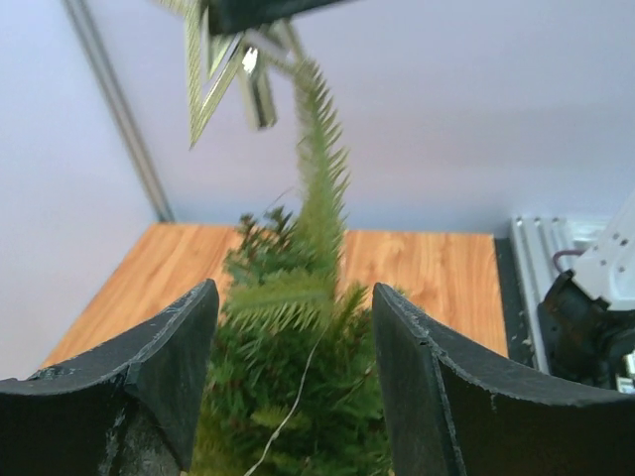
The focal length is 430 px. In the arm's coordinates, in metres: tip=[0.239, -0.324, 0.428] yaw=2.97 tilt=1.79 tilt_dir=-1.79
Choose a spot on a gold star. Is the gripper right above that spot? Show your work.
Gold star: pixel (267, 44)
Spot straight below the gripper: (321, 397)
Error right in the picture ≈ 0.005 m (measured parallel to the ground, though from here the point appears left of the landing spot)
Error up in the picture ≈ 0.042 m
Picture right, in the arm's axes = (cos(yaw), sin(yaw)) = (cos(2.97), sin(2.97)) = (-0.985, 0.171)
Picture up, in the arm's axes = (-sin(yaw), cos(yaw)) = (-0.171, -0.985)
Move = error right · picture right + error up · picture up = 0.005 · (-0.985, 0.171) + 0.042 · (-0.171, -0.985) = (-0.012, -0.041) m
New position = tip + move = (0.239, -0.324) + (-0.012, -0.041) = (0.227, -0.365) m
Length of the move = √((-0.012)² + (-0.041)²) = 0.043 m
Lined up (within 0.02 m)? 0.043 ≥ 0.02, so no
